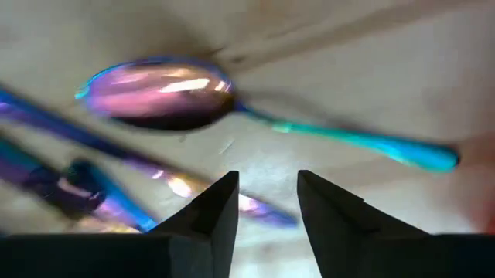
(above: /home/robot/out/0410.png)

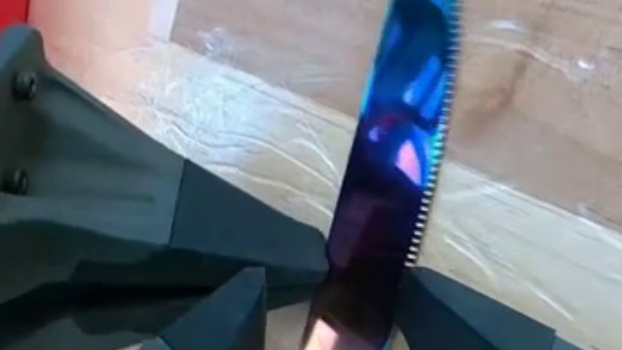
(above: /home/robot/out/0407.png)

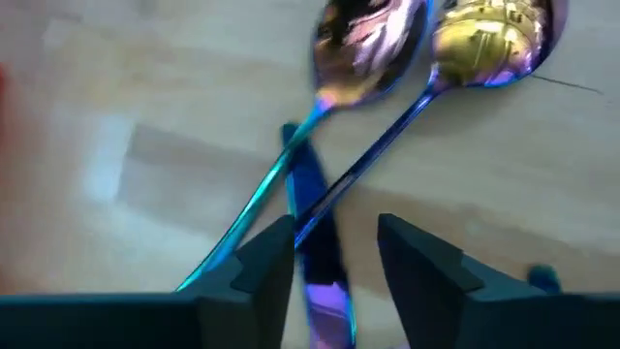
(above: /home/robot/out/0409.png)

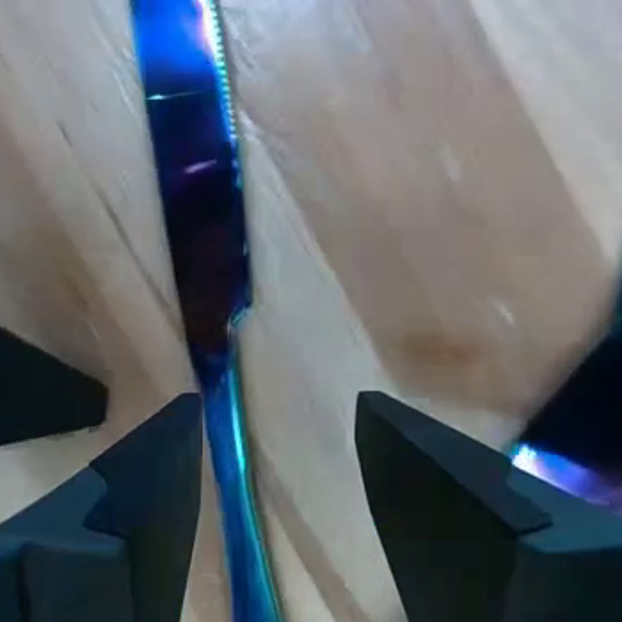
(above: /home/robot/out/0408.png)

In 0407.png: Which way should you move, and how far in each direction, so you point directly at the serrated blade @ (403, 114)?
The offset is 0.5 in to the right and 1.3 in up.
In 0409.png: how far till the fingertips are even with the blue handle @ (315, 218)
Close to 1.1 in.
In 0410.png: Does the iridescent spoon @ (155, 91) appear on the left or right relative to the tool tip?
Should be left.
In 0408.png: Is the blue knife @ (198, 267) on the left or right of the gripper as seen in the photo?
That's left.
